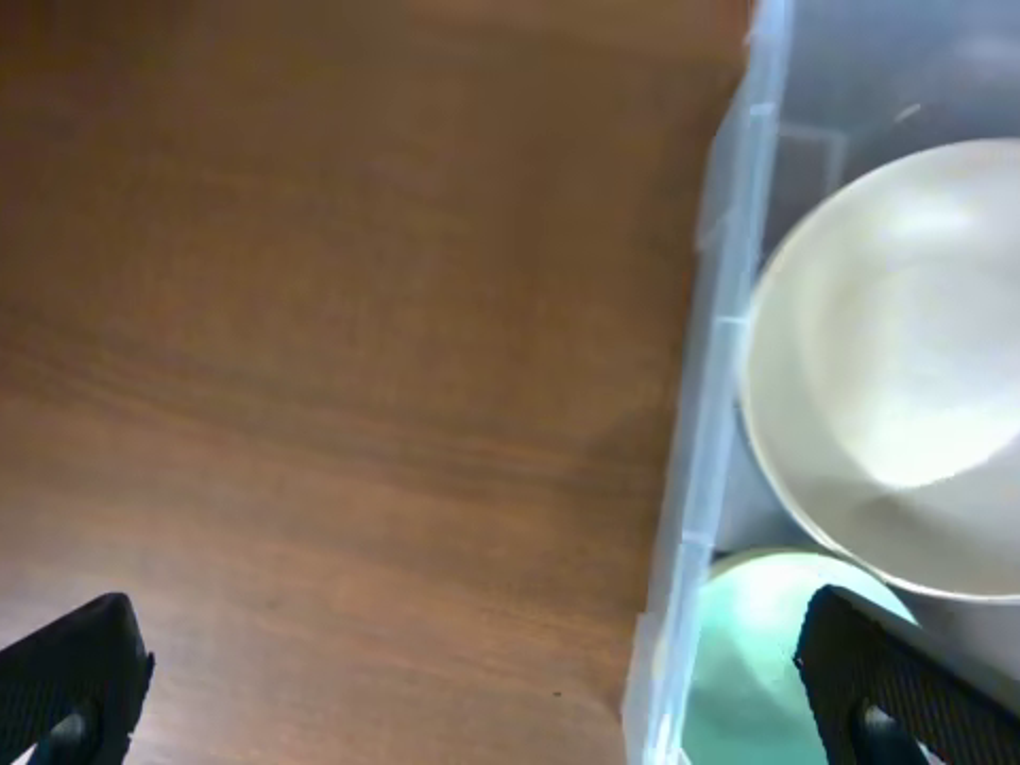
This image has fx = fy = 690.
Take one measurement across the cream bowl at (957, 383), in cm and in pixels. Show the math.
Actual size ~ 20.1 cm
Edges: (949, 145), (949, 598)
Size in the image = 598 - 145 = 453 px
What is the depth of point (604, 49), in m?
0.396
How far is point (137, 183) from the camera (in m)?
0.408
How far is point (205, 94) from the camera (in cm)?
40.8
